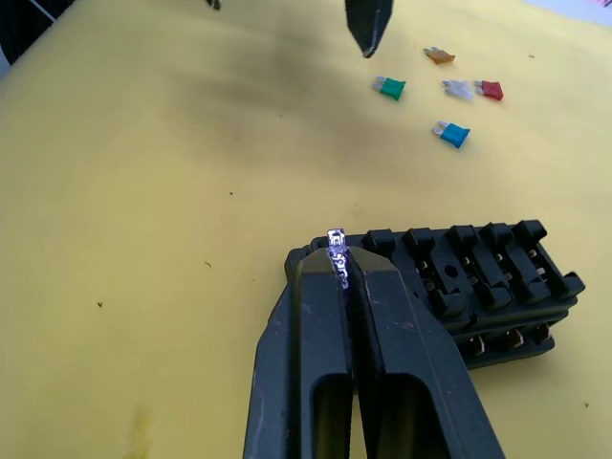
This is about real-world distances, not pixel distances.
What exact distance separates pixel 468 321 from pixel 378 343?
76 millimetres

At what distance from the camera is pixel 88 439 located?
10.0 centimetres

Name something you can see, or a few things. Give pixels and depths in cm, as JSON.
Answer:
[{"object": "purple fuse", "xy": [335, 241], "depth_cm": 11.1}]

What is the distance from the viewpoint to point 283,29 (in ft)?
0.83

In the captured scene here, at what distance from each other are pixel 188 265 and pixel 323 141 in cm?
9.8

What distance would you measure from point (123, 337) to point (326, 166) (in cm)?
11.4

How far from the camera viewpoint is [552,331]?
0.519ft

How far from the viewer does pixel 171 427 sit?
106 millimetres

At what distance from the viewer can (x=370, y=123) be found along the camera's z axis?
0.702 feet

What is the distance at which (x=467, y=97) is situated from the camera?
25.9cm

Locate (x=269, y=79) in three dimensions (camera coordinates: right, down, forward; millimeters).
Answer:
(-22, -85, 216)

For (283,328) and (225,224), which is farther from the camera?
(225,224)

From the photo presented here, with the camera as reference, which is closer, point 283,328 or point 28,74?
point 283,328

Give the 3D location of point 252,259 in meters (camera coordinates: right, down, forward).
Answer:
(-0.021, 0.012, 0.143)

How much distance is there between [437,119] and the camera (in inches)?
9.23

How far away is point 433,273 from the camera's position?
0.13m

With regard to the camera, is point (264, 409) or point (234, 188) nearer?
point (264, 409)

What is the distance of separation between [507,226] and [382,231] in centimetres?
5.3
